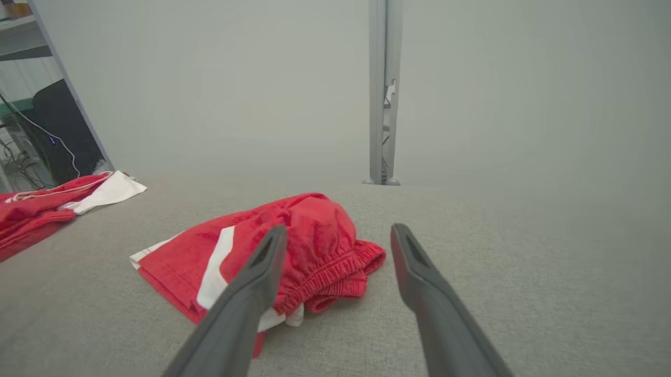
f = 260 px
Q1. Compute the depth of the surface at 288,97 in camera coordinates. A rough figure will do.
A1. 0.69 m

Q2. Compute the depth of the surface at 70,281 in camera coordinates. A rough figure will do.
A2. 0.28 m

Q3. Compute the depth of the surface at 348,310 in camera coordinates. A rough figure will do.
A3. 0.23 m

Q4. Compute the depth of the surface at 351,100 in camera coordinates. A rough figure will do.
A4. 0.66 m

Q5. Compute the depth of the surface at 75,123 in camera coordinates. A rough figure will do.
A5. 1.35 m

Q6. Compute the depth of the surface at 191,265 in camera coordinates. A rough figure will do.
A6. 0.27 m

